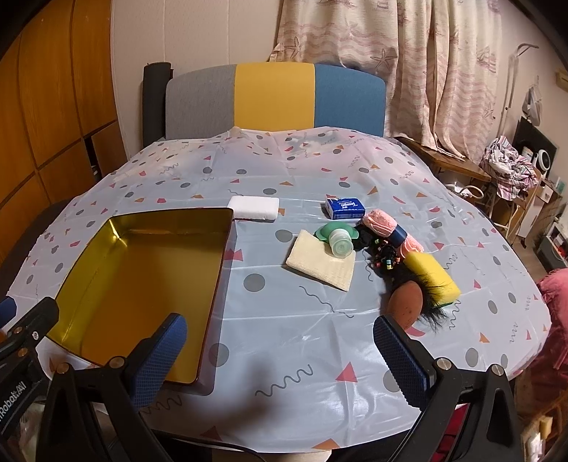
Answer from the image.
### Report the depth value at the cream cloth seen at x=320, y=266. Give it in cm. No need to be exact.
33 cm.

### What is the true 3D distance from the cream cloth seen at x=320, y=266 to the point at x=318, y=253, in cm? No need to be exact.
3 cm.

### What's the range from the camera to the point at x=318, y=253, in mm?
352 mm.

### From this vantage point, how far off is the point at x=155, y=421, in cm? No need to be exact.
15 cm.

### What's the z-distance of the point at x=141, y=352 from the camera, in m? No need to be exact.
0.07 m.

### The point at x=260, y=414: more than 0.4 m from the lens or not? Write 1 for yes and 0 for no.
0

